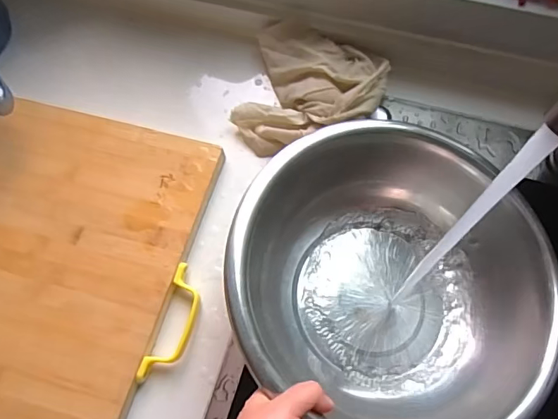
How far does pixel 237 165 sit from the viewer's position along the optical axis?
0.569 m

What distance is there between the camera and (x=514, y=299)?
0.472 m

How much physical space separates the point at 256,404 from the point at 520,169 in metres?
0.254

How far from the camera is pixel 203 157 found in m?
0.565

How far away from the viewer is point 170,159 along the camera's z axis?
0.569 m

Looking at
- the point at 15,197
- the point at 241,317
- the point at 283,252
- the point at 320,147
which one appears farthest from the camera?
the point at 15,197

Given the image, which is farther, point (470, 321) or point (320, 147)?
point (470, 321)

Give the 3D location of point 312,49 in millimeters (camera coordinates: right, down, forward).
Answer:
(43, -196, 579)

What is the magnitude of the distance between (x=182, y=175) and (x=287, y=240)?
5.89 inches

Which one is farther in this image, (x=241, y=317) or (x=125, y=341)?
(x=125, y=341)

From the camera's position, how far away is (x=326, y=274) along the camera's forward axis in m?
0.531

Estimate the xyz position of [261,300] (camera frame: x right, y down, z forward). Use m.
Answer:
(-0.016, 0.089, 0.454)

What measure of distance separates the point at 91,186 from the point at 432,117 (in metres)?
0.416

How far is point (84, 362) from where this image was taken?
49.8 cm

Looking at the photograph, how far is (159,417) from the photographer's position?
0.482 metres

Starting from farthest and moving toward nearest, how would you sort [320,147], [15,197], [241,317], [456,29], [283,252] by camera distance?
[456,29]
[15,197]
[283,252]
[320,147]
[241,317]

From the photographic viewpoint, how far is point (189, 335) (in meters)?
0.500

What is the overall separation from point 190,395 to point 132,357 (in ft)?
0.230

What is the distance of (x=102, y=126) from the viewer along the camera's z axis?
588mm

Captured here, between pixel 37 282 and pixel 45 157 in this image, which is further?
pixel 45 157

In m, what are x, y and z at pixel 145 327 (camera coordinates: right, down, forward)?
(-0.135, 0.123, 0.498)

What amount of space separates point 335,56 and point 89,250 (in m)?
0.361

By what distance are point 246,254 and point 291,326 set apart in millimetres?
116
